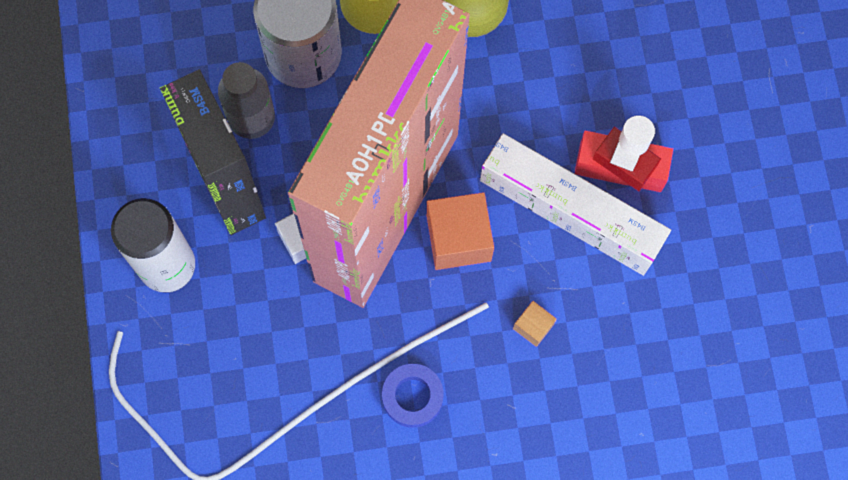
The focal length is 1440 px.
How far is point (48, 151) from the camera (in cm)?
201.3
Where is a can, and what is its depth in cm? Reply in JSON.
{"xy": [299, 39], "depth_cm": 128.1}
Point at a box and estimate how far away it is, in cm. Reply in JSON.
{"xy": [382, 147], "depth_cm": 107.0}
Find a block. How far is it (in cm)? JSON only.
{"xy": [460, 231], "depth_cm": 129.7}
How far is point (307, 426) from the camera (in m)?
1.303
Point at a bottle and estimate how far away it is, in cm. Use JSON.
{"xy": [246, 101], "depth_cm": 129.6}
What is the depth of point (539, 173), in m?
1.315
